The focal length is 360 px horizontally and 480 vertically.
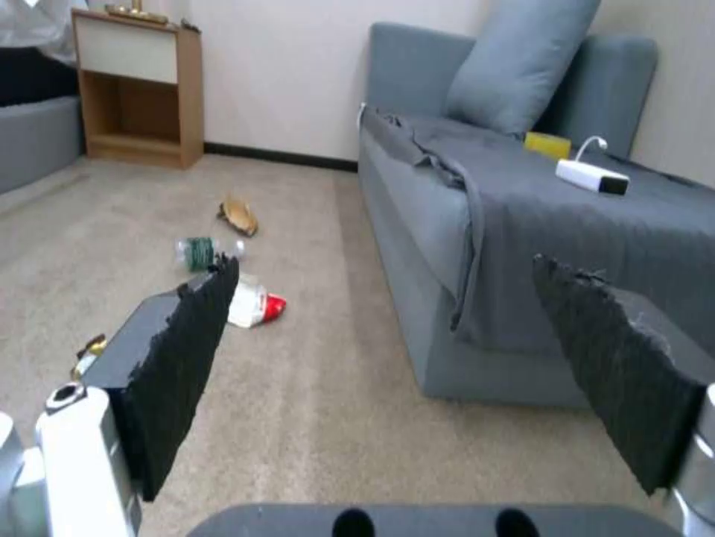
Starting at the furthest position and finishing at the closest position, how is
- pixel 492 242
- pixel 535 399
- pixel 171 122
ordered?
pixel 171 122 → pixel 535 399 → pixel 492 242

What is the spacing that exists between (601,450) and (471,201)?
424 millimetres

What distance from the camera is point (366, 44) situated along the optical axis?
72.75 inches

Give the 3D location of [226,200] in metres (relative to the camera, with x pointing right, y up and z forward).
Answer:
(-0.447, 0.175, 1.218)

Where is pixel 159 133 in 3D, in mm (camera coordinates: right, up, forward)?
(-1001, 512, 1812)

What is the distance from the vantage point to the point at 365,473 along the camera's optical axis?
1.754 ft

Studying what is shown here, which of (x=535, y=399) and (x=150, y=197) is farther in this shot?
(x=150, y=197)

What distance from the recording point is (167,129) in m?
1.833

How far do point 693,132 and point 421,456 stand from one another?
3.470 feet

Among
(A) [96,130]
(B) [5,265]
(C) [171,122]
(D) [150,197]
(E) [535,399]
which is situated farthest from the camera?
(C) [171,122]

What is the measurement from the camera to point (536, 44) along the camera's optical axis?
120.7 centimetres

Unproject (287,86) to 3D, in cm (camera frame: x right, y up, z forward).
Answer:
(-37.0, 71.1, 186.8)

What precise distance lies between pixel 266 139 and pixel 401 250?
4.357 ft

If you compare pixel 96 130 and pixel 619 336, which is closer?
pixel 619 336

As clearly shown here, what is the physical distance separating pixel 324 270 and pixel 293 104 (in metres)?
1.105

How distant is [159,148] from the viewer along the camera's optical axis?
160.0 centimetres

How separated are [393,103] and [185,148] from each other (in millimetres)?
993

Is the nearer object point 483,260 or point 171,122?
point 483,260

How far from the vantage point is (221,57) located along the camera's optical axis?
5.886 feet

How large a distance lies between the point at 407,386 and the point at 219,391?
34.4 centimetres

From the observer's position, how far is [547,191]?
0.591 meters

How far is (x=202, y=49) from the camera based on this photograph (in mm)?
1773

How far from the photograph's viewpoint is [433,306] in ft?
2.054
